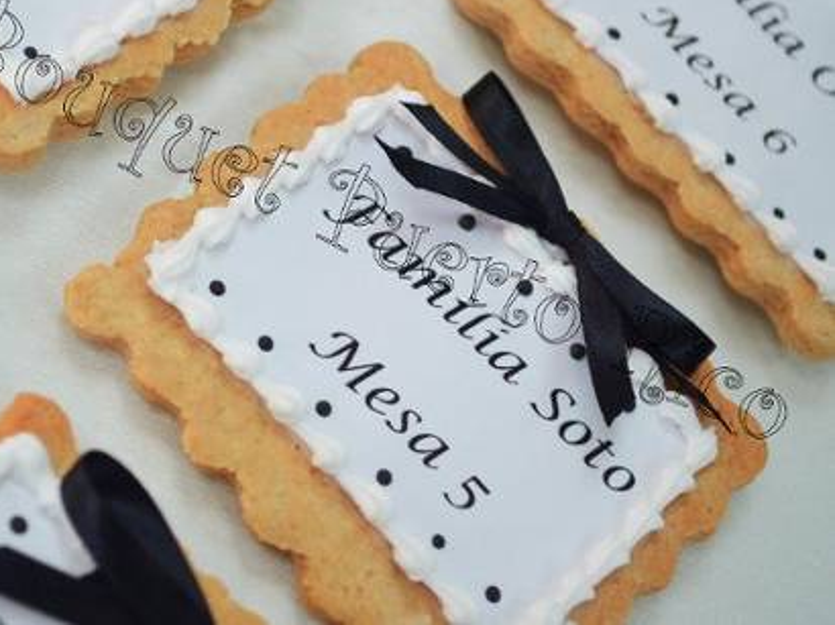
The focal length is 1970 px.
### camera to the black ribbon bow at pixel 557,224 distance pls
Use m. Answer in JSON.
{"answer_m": 0.269}

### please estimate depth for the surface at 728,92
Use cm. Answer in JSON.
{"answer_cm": 29.0}

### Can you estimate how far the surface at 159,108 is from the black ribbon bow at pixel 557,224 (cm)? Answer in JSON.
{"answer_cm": 5.7}

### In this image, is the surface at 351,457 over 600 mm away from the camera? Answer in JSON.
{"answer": false}

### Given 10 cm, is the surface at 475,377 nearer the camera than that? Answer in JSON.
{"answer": false}

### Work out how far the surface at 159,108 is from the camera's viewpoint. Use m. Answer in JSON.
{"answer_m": 0.276}

